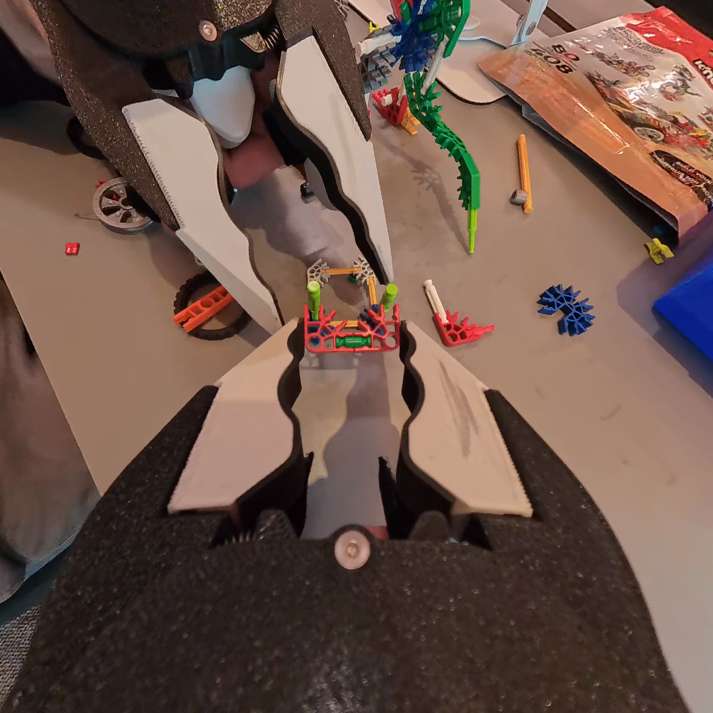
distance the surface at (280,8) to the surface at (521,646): 0.190 meters
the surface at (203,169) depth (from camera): 0.117 meters
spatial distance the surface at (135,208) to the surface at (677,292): 0.350 meters
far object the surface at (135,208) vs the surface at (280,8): the surface at (135,208)
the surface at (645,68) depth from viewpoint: 0.329 meters
